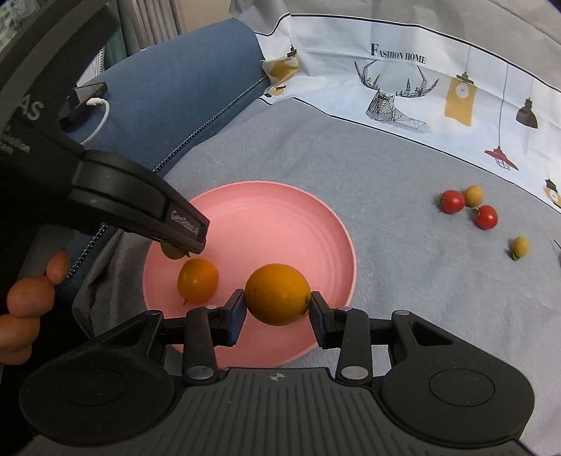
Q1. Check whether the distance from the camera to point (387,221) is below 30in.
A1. yes

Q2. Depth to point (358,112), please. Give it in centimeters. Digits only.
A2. 42.1

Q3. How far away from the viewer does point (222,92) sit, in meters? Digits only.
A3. 0.380

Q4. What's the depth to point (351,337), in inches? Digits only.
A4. 3.0

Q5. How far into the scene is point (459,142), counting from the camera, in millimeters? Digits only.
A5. 361

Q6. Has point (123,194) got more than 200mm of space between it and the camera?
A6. no

